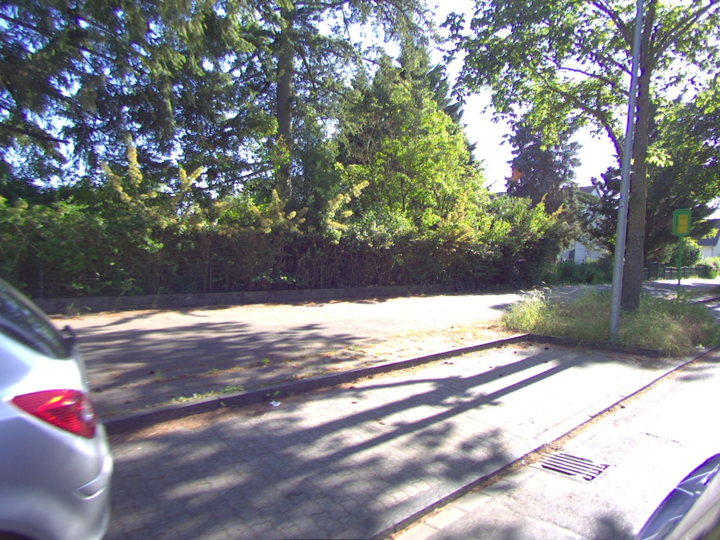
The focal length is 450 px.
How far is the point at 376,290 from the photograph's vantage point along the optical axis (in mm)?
12440

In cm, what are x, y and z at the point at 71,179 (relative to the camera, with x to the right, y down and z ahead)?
(-632, -191, 935)

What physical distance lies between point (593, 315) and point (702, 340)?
2549 mm

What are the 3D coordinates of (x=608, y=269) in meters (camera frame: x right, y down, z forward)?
(13.72, -0.01, 25.85)

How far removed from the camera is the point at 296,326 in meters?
7.06

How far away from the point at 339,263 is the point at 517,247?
319 inches

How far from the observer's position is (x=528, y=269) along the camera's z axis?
719 inches

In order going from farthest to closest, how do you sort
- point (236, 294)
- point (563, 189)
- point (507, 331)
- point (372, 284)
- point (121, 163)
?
point (563, 189)
point (372, 284)
point (121, 163)
point (236, 294)
point (507, 331)

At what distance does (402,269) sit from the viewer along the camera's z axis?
13.6m

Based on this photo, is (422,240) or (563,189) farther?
(563,189)

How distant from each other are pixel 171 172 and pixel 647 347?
445 inches

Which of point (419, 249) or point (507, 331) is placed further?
point (419, 249)

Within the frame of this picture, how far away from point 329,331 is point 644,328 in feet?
18.2

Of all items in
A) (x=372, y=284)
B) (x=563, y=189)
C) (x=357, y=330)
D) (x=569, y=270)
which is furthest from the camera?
(x=563, y=189)

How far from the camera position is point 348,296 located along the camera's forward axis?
11.2 meters

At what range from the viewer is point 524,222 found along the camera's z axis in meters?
18.8

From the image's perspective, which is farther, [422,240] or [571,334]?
[422,240]

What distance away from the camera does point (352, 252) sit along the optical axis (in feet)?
38.3

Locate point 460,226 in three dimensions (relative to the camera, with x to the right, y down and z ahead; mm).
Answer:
(2994, -1271, 13650)

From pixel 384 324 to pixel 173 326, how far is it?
3.45 metres

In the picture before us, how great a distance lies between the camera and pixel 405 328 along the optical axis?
24.9ft

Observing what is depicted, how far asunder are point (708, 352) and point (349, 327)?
6244 mm

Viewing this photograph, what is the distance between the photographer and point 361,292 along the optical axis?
1208 cm
